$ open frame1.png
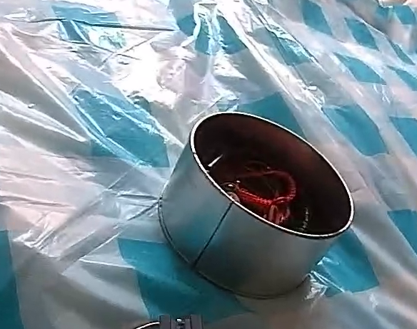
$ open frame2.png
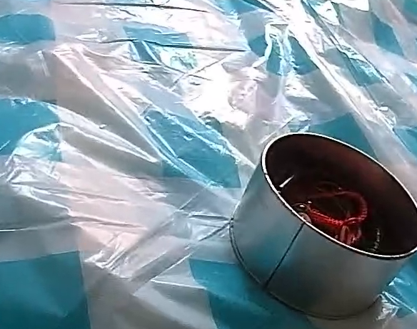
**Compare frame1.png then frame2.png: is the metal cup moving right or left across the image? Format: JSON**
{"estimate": "right"}

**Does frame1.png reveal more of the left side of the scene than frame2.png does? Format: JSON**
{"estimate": "no"}

